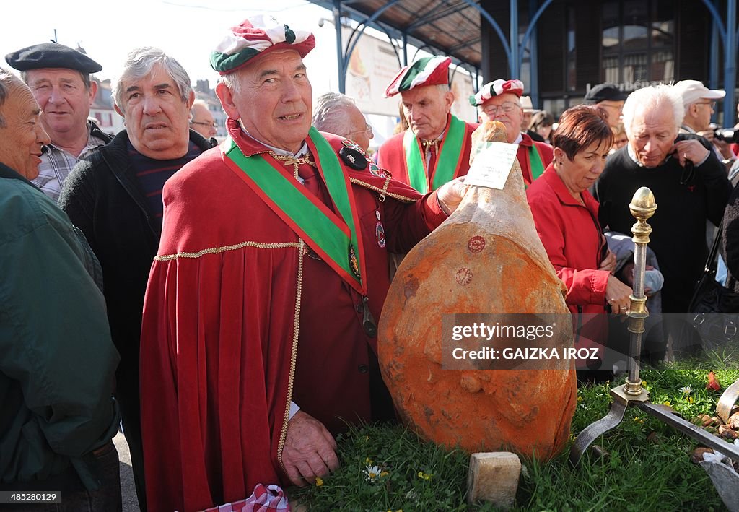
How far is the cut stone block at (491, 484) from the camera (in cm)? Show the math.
Edge pixels: (501, 451), (501, 509)
Physical span ≈ 15.0 cm
Span in the image = 509 - 451 = 58 px
Focal length ≈ 550 px
Depth = focal length * physical span / span in the image = 550 * 15.0 / 58 = 142.2 cm
